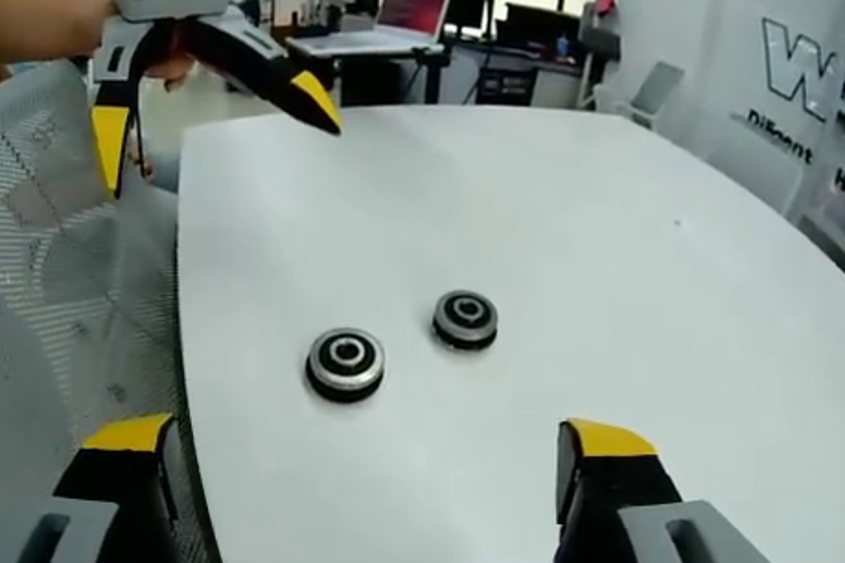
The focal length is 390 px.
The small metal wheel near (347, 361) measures 0.042 metres across.
